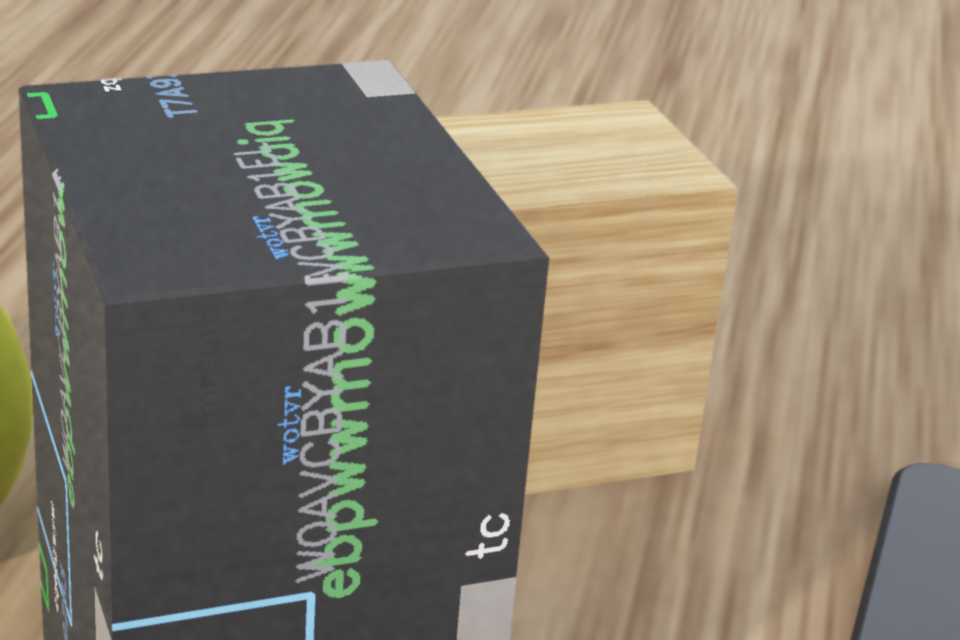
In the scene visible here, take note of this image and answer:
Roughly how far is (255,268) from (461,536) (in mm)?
61

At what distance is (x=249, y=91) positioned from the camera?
0.336 meters

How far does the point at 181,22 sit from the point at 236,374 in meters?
0.447

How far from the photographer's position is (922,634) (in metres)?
0.416

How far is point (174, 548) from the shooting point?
0.968 feet

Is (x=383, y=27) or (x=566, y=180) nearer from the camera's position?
(x=566, y=180)

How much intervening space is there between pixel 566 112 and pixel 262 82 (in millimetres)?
144

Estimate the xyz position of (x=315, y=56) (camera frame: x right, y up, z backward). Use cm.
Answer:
(-5.8, 9.3, -69.1)

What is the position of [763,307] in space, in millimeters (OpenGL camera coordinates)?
(80, 4, -554)

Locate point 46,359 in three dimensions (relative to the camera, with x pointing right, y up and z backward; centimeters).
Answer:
(-7.5, -0.7, -33.7)

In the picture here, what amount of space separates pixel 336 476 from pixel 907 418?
247 millimetres

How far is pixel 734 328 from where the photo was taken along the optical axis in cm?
54.3

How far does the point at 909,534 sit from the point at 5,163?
0.990 ft

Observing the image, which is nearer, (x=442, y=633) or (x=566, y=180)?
(x=442, y=633)

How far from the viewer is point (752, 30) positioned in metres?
0.745

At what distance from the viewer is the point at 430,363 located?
0.295 m

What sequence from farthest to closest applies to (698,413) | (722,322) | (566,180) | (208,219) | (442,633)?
(722,322) → (698,413) → (566,180) → (442,633) → (208,219)

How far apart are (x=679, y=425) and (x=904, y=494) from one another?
0.055 m

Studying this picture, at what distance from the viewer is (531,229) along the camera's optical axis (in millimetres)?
428

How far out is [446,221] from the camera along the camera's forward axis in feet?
0.980

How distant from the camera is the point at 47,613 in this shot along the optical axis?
1.242 ft

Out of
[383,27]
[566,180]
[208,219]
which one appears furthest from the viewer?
[383,27]

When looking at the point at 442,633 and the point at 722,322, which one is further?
the point at 722,322
